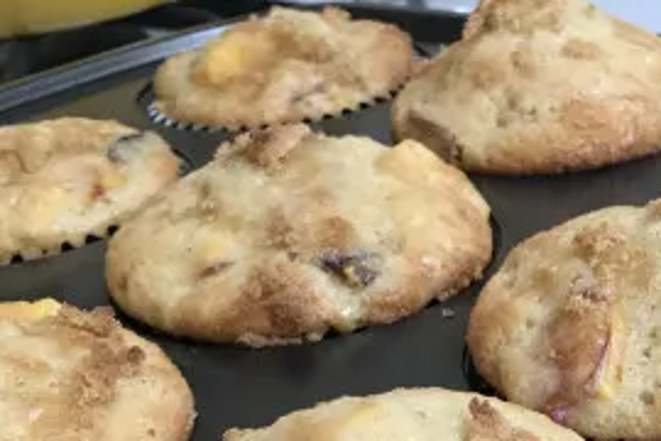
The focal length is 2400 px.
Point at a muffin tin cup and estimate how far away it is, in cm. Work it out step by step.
Position in the image: (236, 131)
Edge pixels: (148, 118), (392, 99)
Size in the image = sqrt((392 - 148)**2 + (118 - 99)**2) = 245 px
Physical size ~ 7.2 cm
Depth = focal length * physical size / size in the image = 2400 * 7.2 / 245 = 70.5 cm
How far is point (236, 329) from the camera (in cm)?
59.4
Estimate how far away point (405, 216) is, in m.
0.603
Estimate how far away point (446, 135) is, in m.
0.655
